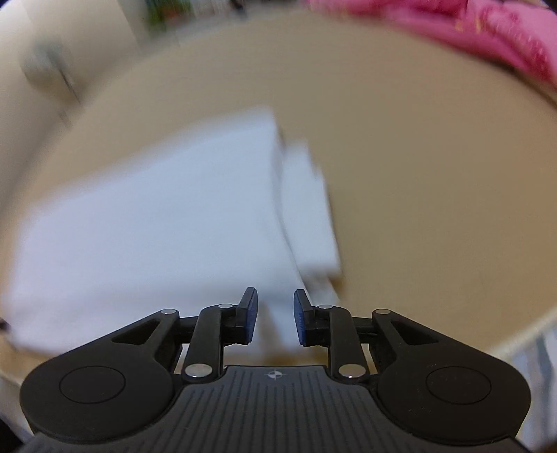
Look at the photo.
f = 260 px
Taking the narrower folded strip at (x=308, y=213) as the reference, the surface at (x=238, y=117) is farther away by 0.170 meters.
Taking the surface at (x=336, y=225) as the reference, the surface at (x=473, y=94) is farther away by 0.081 meters.
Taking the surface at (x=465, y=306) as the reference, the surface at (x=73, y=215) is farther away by 0.086 meters.
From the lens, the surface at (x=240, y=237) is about 0.168 meters away.
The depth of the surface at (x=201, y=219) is 0.184 meters.
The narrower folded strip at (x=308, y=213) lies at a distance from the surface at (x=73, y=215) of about 0.256 meters.
